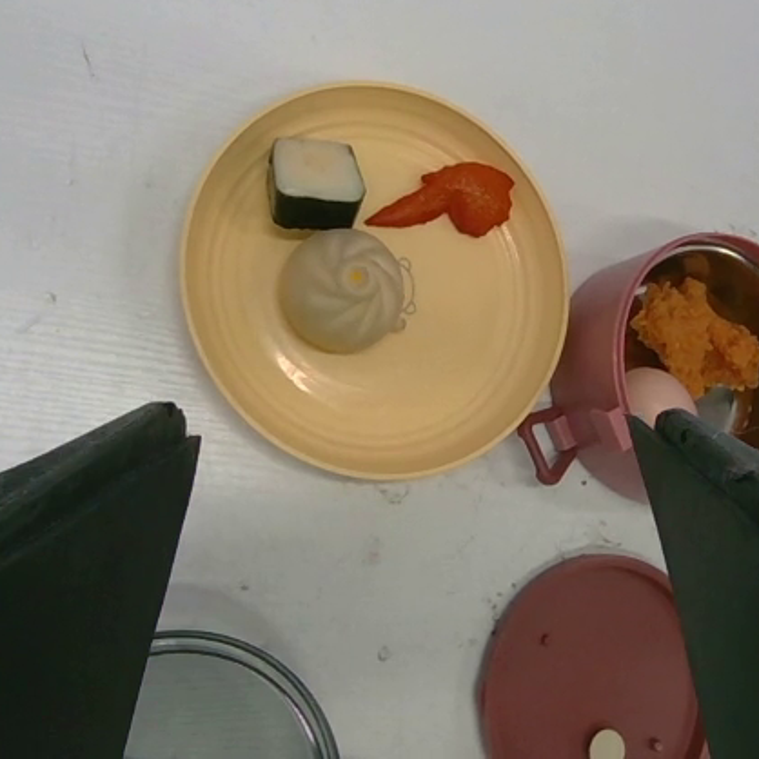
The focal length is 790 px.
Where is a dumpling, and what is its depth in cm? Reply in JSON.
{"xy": [344, 289], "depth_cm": 36.4}
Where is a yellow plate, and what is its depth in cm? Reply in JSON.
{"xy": [478, 342], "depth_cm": 42.3}
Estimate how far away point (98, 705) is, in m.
0.111
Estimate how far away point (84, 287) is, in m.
0.359
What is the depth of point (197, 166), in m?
0.387
